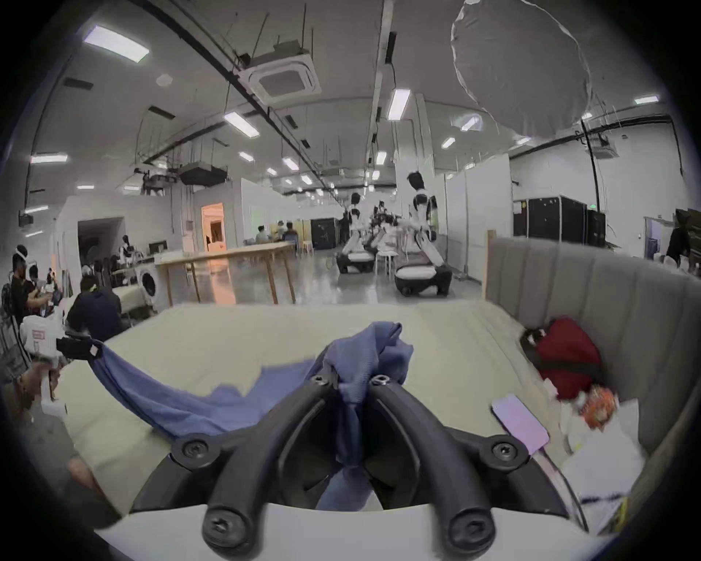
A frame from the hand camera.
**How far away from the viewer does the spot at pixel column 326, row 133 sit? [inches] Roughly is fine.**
Maybe 271 inches.

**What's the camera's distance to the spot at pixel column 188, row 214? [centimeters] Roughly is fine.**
602 centimeters.

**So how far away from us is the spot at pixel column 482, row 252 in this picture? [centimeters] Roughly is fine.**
It's about 257 centimeters away.

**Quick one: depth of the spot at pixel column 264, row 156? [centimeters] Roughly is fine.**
741 centimeters from the camera.

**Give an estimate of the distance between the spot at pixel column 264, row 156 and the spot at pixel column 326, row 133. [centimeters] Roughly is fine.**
~285 centimeters

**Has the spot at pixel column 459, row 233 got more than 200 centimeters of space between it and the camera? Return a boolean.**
true

